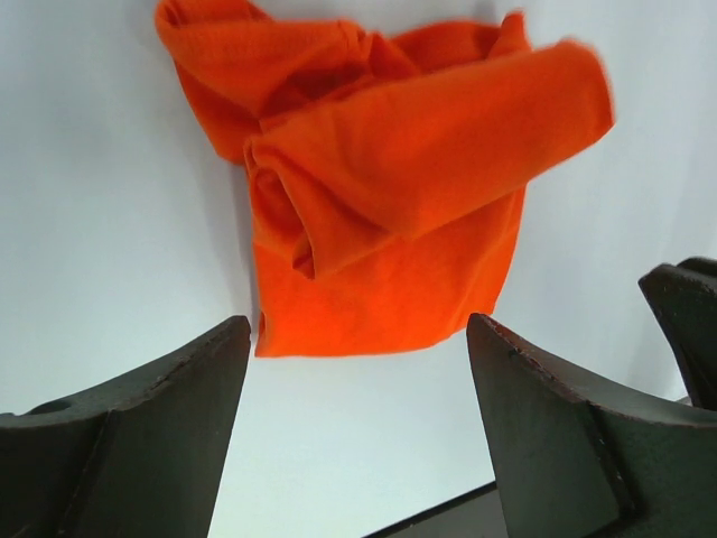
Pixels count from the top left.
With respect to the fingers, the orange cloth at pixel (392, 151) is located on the right.
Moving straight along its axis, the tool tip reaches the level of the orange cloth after 2.2 in.
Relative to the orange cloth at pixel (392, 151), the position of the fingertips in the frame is lower.
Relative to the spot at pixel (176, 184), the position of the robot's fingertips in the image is lower.
